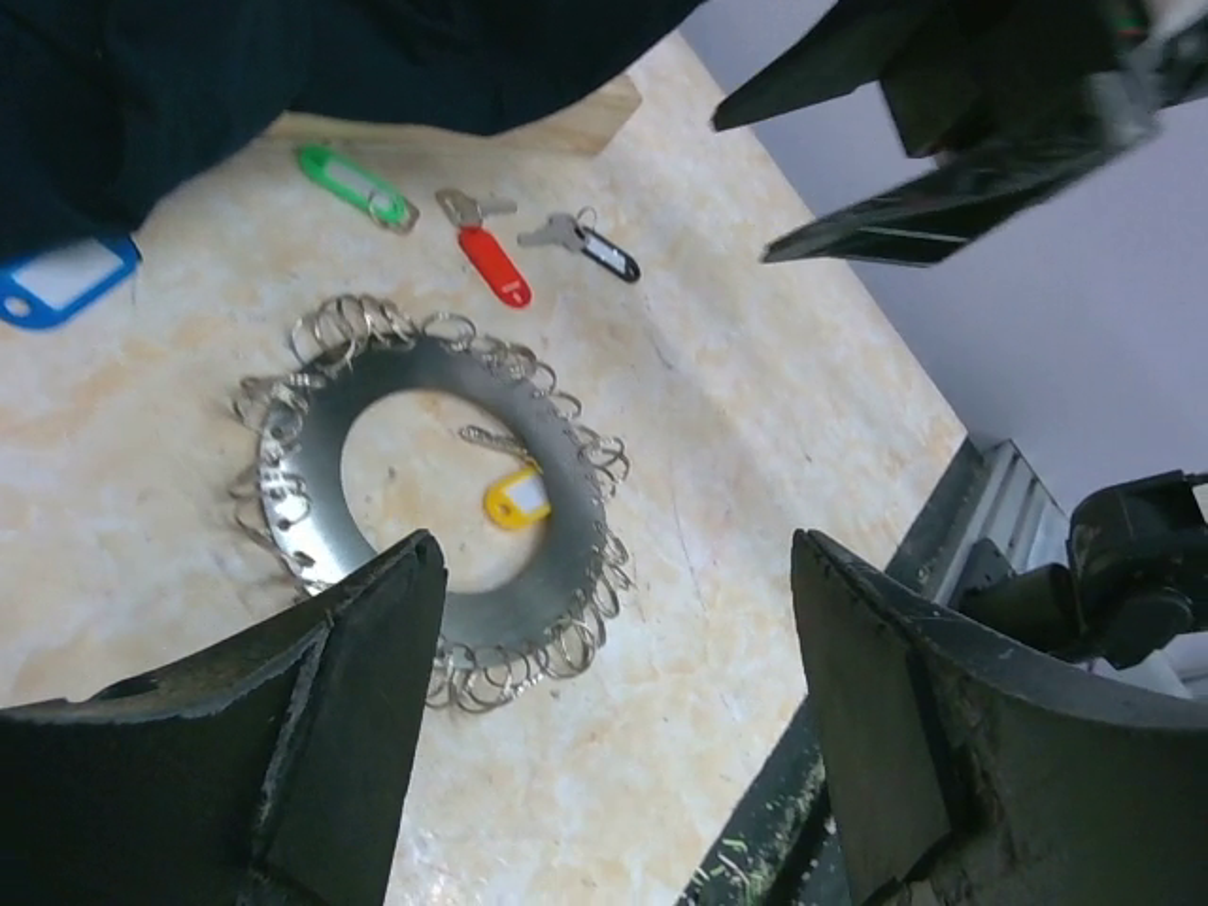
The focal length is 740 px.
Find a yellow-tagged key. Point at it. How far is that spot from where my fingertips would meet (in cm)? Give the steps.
Where the fingertips would meet: at (618, 549), depth ≈ 14.9 cm
Yellow-tagged key: at (518, 501), depth ≈ 30.2 cm
Forward = object depth - fingertip depth = 30.2 - 14.9 = 15.3 cm
Right of the fingertips ≈ -4.0 cm
Down from the fingertips ≈ 0.0 cm
Distance = sqrt(forward^2 + right^2 + down^2) = sqrt(15.3^2 + (-4.0)^2 + 0.0^2) = 15.8 cm
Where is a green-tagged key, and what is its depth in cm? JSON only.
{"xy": [325, 165], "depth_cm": 32.2}
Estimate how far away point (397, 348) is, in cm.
29.9
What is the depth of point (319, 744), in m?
0.09
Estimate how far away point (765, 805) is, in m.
0.33
